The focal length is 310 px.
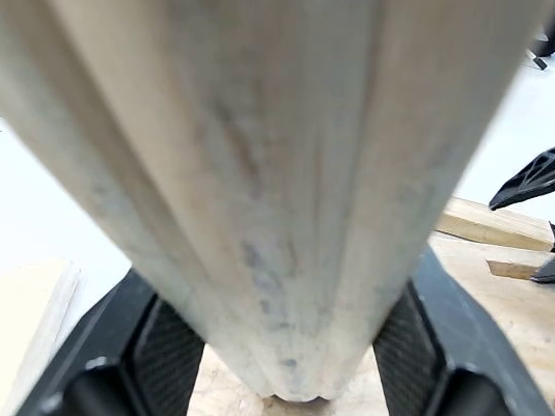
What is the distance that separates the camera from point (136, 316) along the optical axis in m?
0.060

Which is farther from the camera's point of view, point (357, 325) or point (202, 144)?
point (357, 325)

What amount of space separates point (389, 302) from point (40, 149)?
0.199ft

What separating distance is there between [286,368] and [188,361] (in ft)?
0.079

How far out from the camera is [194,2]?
32 mm

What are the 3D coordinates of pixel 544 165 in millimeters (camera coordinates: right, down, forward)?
(175, -28, 197)

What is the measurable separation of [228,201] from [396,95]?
2.5cm

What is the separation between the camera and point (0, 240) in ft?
0.671

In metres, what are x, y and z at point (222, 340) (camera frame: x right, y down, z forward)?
(-0.012, 0.029, 0.070)

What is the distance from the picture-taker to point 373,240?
49 mm

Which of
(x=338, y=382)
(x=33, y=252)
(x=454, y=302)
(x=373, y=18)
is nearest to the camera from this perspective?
(x=373, y=18)

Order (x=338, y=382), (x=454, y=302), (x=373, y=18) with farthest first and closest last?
(x=338, y=382) → (x=454, y=302) → (x=373, y=18)

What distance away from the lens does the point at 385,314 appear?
6.4cm

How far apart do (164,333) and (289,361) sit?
0.098 feet

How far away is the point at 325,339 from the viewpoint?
66 millimetres

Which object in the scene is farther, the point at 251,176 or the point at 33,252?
the point at 33,252

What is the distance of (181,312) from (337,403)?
7.3 centimetres

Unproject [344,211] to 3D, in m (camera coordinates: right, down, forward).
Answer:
(0.010, 0.000, 0.044)

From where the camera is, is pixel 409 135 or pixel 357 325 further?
pixel 357 325

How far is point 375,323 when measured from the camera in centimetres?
6.4

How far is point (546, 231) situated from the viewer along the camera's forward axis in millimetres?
223

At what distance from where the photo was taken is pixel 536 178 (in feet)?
0.648
